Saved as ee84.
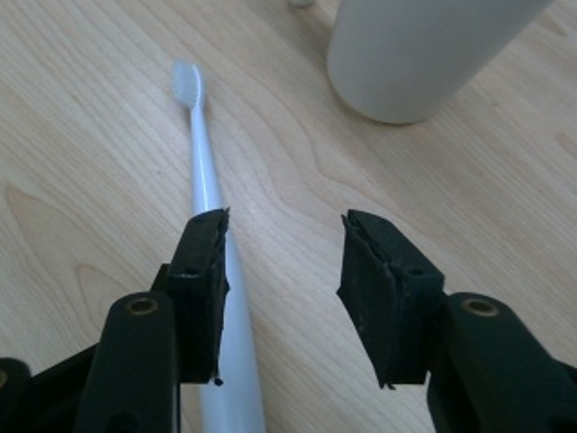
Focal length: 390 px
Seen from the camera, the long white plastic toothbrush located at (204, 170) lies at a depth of nineteen centimetres.
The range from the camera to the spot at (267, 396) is seventeen centimetres.
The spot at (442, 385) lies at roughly seven centimetres from the camera.
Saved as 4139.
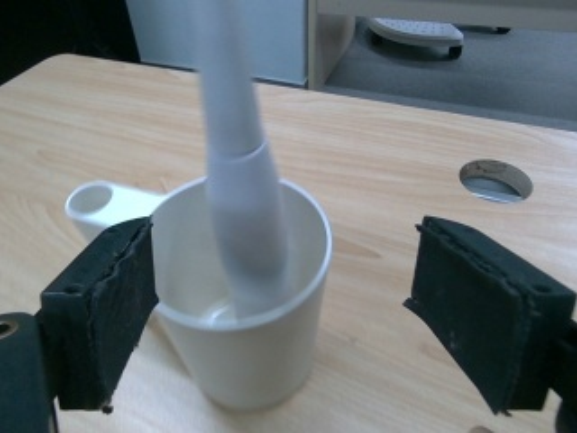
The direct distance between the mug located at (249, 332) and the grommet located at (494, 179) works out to twenty-seven centimetres.
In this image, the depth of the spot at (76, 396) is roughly seven centimetres.
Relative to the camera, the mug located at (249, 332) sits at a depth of fifteen centimetres.
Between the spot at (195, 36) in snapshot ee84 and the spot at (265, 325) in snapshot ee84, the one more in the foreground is the spot at (265, 325) in snapshot ee84.
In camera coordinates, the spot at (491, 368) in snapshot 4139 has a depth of eight centimetres.
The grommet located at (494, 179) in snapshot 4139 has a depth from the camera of thirty-three centimetres.
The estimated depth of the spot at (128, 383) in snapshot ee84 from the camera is five centimetres.
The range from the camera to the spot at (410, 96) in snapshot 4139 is one hundred forty-eight centimetres.
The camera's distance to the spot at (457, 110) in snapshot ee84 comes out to twenty-two centimetres.
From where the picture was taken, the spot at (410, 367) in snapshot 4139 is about twenty-one centimetres away.
